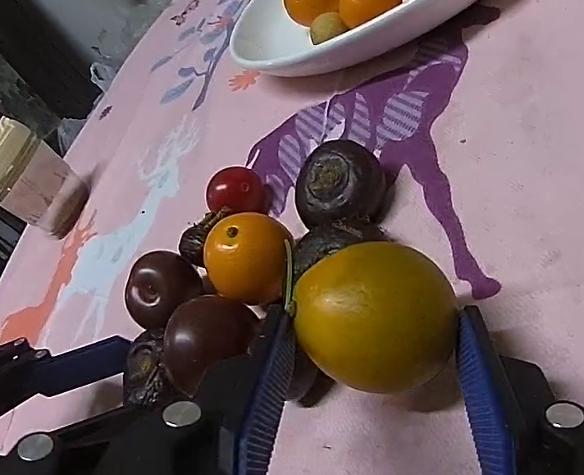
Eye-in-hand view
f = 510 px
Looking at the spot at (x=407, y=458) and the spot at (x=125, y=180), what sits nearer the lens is the spot at (x=407, y=458).
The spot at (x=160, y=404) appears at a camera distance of 19.5 centimeters.
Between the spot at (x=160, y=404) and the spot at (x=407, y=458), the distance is 10.8 centimeters.
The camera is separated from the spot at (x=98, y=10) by 153.2 centimeters.
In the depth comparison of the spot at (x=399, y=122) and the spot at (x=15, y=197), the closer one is the spot at (x=399, y=122).
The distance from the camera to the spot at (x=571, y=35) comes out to 17.2 centimeters.
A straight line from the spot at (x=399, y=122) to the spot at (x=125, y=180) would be 29.1 centimeters long.
